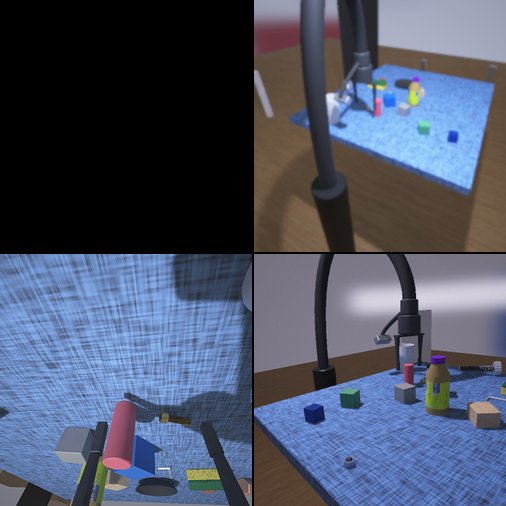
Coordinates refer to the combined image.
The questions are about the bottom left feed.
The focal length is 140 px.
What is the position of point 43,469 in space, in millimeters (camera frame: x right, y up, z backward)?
(-214, -237, -399)

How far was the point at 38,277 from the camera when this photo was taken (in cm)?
10.7

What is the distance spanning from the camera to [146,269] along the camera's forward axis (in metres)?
0.093

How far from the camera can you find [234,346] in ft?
0.380

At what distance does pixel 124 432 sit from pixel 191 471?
0.267m

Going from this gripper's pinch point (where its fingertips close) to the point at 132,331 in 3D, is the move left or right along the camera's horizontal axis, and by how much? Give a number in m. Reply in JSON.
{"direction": "left", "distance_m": 0.020}

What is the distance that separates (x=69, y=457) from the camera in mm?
219

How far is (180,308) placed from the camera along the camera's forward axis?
0.104 metres

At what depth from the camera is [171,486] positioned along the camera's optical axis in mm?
345

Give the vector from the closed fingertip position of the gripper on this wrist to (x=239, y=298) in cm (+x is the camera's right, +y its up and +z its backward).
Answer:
(5.6, 10.0, 3.4)

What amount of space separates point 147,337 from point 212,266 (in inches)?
2.49

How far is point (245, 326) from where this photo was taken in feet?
0.341

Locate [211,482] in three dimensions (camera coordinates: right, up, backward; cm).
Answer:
(18.3, -21.6, -27.7)

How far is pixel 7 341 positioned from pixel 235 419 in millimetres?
281

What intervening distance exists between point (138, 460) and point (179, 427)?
7.9 cm

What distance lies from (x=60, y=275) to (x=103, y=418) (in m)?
0.172

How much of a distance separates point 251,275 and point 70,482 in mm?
609

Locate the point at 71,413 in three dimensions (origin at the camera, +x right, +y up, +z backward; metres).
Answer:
(-0.078, -0.050, -0.215)

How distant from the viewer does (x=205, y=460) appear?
0.271m

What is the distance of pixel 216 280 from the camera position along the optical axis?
0.089 m
